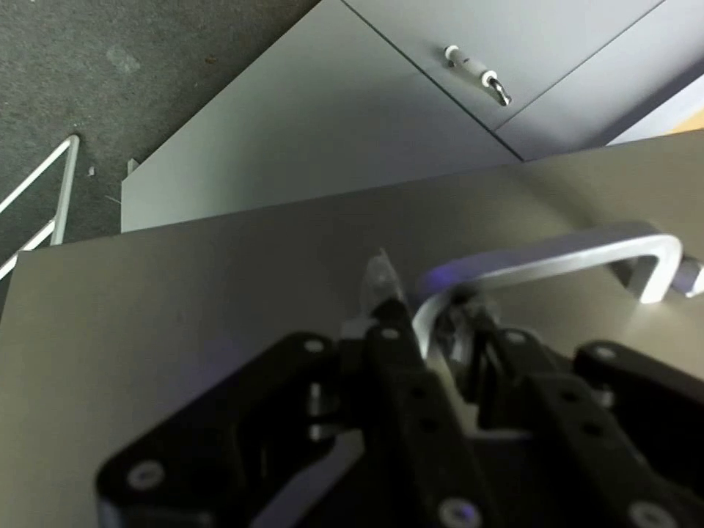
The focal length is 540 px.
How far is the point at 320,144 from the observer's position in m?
0.790

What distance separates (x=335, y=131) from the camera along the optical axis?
0.786 meters

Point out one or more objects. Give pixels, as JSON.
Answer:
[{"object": "bright silver bar handle", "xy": [562, 258]}]

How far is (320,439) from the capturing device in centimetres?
12.2

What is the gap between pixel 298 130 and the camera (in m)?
0.850

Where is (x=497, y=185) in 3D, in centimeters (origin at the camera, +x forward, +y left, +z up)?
(24.8, -6.5, 3.5)

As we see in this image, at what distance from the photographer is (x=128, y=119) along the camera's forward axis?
118.6 centimetres

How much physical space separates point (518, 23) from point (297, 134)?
34.6 cm

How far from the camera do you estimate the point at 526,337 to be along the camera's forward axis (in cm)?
13.0

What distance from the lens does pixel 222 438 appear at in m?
0.089

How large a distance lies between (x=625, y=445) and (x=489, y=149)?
1.792 ft

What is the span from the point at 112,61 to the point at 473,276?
3.818 ft

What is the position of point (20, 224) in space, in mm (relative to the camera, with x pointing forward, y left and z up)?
(1242, 798, 95)

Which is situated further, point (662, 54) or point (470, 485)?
point (662, 54)

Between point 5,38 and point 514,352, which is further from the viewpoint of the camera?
point 5,38

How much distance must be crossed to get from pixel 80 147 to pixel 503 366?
1.284m

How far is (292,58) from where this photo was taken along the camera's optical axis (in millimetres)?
999

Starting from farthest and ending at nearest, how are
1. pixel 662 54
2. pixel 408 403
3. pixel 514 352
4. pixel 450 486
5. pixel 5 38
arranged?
1. pixel 5 38
2. pixel 662 54
3. pixel 514 352
4. pixel 408 403
5. pixel 450 486
